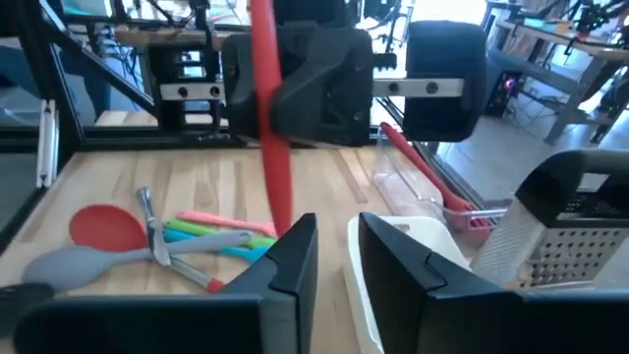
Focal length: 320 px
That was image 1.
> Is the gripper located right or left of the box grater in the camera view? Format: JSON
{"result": "left"}
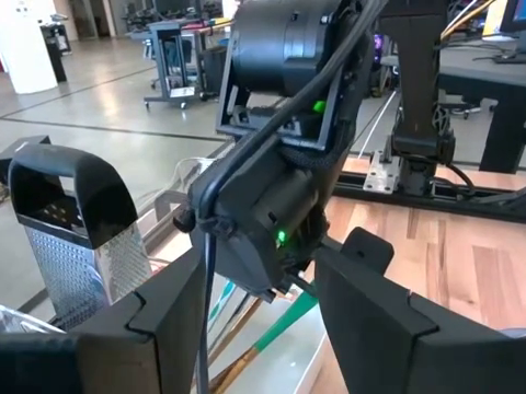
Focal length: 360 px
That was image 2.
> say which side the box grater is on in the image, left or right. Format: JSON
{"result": "left"}
